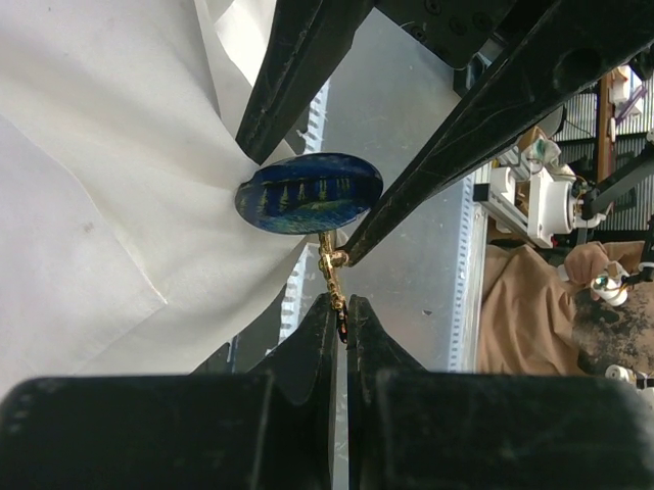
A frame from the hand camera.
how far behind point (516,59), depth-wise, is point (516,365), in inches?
about 34.9 inches
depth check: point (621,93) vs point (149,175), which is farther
point (621,93)
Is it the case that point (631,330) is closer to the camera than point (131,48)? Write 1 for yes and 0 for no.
0
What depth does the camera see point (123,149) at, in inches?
about 4.9 inches
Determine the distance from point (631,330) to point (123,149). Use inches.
about 42.4 inches
